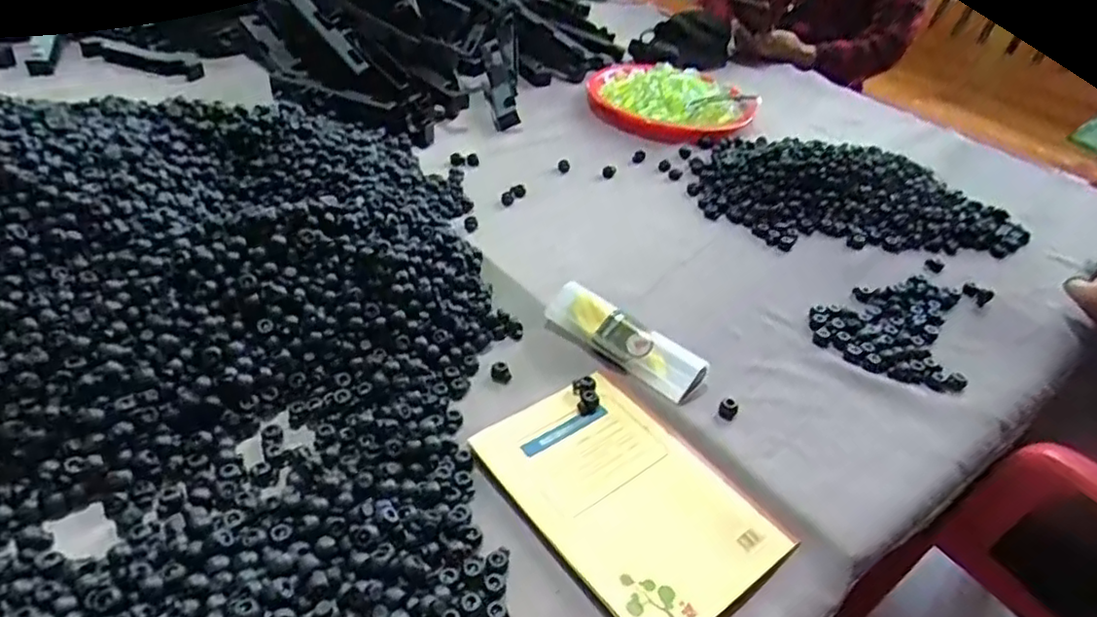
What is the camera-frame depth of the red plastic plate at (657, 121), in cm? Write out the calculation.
Opposite edges: (587, 79), (752, 120)
True size across the view ≈ 25.8 cm
Size in pixels = sqrt((752 - 587)^2 + (120 - 79)^2) = 170 px
Focal length ≈ 680 px
Depth = focal length * true size / size in pixels = 680 * 25.8 / 170 = 103.2 cm
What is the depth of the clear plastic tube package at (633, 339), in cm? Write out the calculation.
Opposite edges: (552, 298), (698, 387)
True size across the view ≈ 14.9 cm
Size in pixels = sqrt((698 - 552)^2 + (387 - 298)^2) = 171 px
Depth = focal length * true size / size in pixels = 680 * 14.9 / 171 = 59.3 cm
